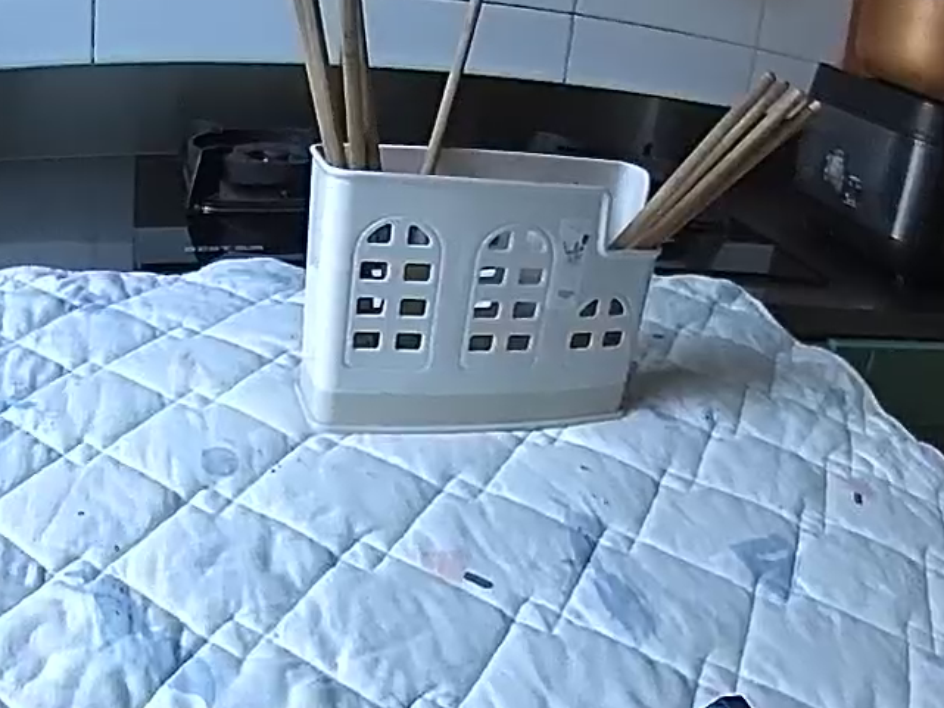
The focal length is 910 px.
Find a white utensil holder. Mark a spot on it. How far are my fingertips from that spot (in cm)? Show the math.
Where the fingertips would meet: pixel (341, 692), depth ~ 13.1 cm
White utensil holder: pixel (467, 298), depth ~ 45.9 cm
Ahead = object depth - fingertip depth = 45.9 - 13.1 = 32.8 cm
Right of the fingertips ~ 6.4 cm
Down from the fingertips ~ -11.6 cm
Straight-line distance = sqrt(ahead**2 + right**2 + down**2) = sqrt(32.8**2 + 6.4**2 + (-11.6)**2) = 35.4 cm
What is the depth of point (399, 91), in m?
1.147
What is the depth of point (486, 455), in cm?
47.9
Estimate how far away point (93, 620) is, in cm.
34.3
